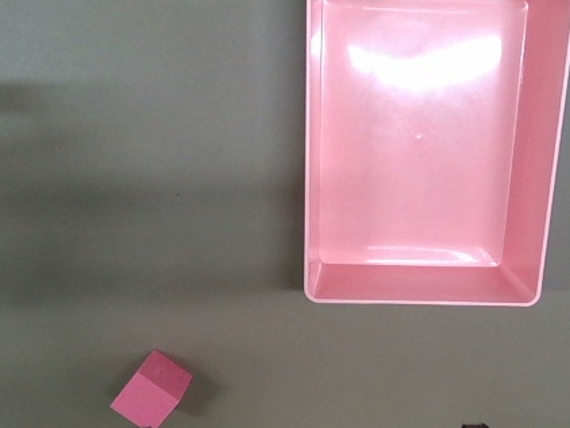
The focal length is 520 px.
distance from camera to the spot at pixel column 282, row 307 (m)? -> I'd estimate 0.639 m.
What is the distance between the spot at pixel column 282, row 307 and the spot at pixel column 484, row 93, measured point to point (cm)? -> roughly 34.2 cm
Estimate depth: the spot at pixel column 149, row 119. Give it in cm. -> 60.7 cm, roughly.
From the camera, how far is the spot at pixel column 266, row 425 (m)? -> It's roughly 0.677 m from the lens.
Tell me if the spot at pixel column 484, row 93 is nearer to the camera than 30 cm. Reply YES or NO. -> NO
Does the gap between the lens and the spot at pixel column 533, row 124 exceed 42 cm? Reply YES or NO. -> YES
